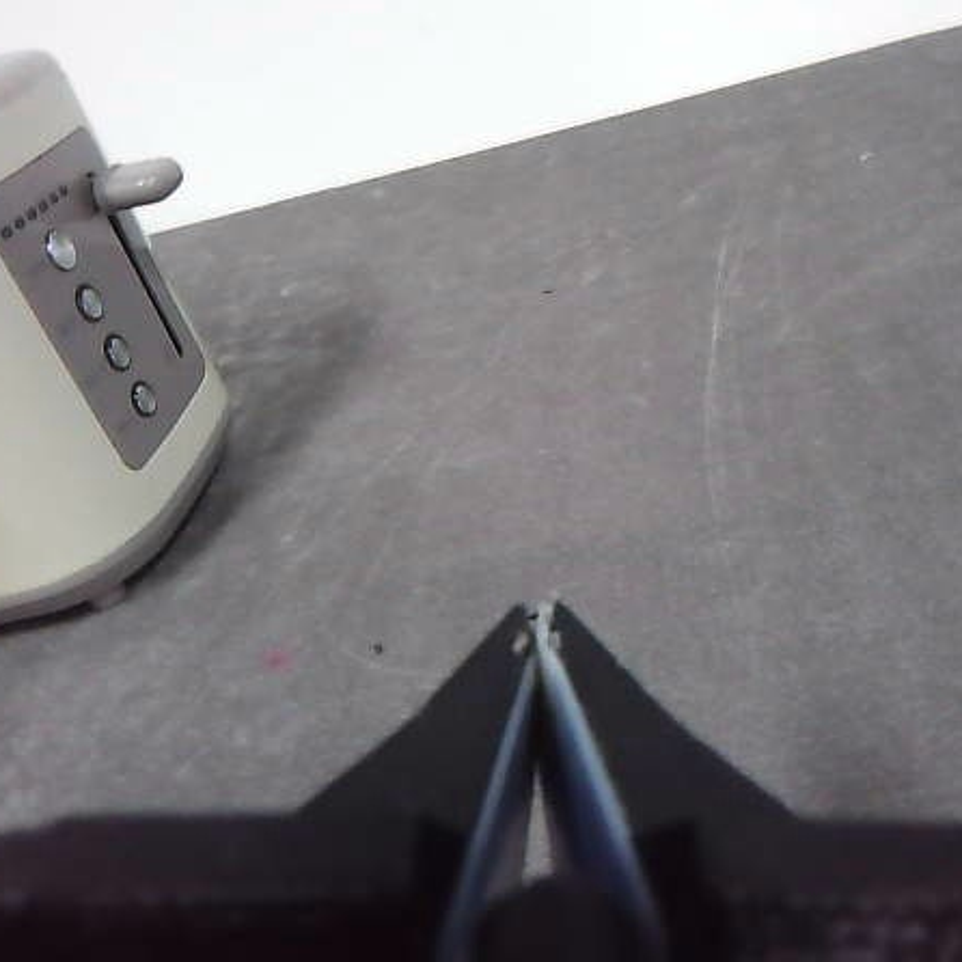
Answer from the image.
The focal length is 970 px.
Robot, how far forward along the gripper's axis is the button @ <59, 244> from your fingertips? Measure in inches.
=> 9.5in
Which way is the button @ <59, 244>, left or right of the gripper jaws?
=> left
